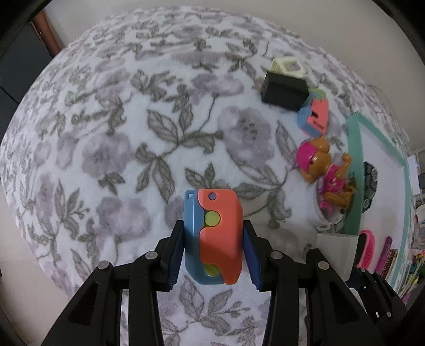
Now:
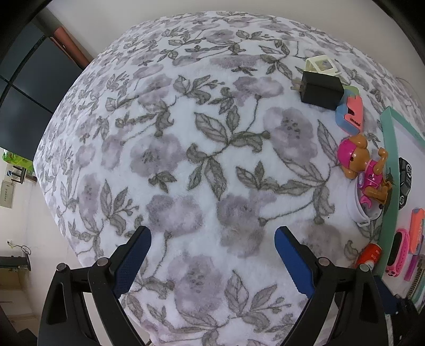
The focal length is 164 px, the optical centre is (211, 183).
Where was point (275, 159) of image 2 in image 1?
[227, 161]
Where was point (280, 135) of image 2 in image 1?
[234, 136]
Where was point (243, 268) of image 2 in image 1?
hidden
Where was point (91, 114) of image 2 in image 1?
[51, 108]
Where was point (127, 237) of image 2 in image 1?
[80, 241]
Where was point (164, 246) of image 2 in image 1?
[114, 251]
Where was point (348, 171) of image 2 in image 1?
[307, 175]
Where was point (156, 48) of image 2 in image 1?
[122, 40]
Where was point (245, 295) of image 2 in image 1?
[200, 300]
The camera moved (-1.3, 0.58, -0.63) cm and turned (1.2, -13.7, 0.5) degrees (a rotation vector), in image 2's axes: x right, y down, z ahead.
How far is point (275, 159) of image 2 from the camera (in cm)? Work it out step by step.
In image 1: (227, 161)
Lens distortion: small
Corrected for the turn = (227, 161) rotated by (-1.2, 13.7, -0.5) degrees = (268, 163)
Disparity in x = 268 - 275 = -7 px, too small to triangulate
Estimated depth ≈ 16.2 cm
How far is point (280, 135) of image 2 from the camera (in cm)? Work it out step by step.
In image 1: (234, 136)
Lens distortion: too large to triangulate
Estimated depth ≈ 16.6 cm
